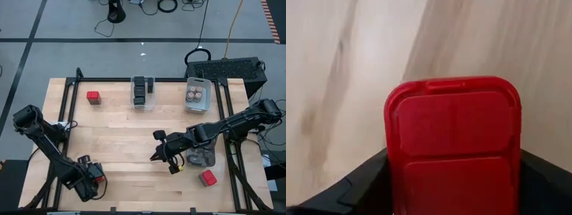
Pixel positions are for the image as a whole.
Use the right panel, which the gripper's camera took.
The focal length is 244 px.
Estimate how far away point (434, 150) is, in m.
0.083
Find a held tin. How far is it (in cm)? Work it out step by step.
Pixel: (454, 163)
Edge pixels: (389, 162), (518, 162)
Apparent size = 518 - 389 = 129 px
Actual size: about 4.6 cm
Distance from the camera = focal length * actual size / apparent size = 244 * 4.6 / 129 = 8.7 cm
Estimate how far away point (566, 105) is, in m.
0.164
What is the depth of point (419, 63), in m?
0.159
